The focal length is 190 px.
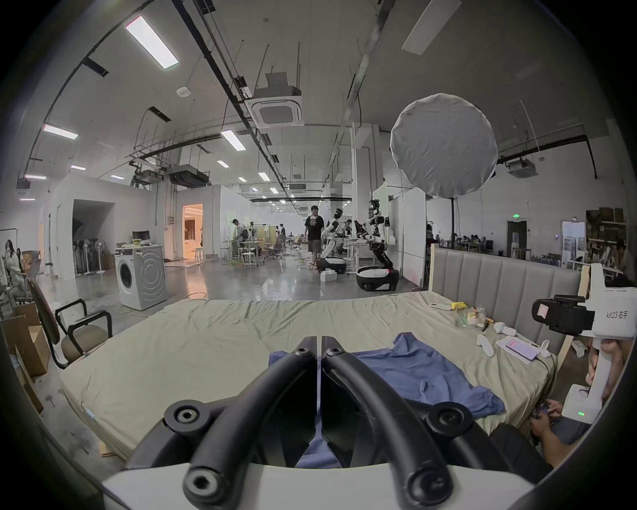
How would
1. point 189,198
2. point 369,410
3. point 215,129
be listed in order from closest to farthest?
point 369,410 < point 215,129 < point 189,198

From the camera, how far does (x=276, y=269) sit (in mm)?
5075

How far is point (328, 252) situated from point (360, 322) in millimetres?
3533

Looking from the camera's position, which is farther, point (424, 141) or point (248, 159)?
point (248, 159)

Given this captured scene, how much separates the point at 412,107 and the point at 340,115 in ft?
19.119

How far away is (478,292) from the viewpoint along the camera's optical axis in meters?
0.833

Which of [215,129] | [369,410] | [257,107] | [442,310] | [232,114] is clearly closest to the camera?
[369,410]

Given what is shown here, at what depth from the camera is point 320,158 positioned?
789.3cm

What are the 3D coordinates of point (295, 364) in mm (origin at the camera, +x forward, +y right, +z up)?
(80, -11, -52)

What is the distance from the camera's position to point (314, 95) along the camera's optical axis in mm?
4321

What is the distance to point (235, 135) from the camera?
3697 mm

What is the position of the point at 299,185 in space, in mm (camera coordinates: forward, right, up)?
(7720, -847, 3015)

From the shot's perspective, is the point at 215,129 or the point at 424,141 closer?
the point at 424,141

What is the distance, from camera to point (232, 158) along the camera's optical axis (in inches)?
269.96

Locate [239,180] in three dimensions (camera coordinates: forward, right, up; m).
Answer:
(7.239, -3.404, 3.227)

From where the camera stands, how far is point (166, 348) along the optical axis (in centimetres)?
55.9

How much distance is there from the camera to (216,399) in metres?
0.377

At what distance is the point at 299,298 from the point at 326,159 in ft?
23.550

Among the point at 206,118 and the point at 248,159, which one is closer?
the point at 206,118

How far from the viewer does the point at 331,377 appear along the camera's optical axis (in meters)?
0.081

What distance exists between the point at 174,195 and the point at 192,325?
805.3 centimetres

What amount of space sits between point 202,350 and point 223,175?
829.4cm

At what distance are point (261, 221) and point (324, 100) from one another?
5138 mm
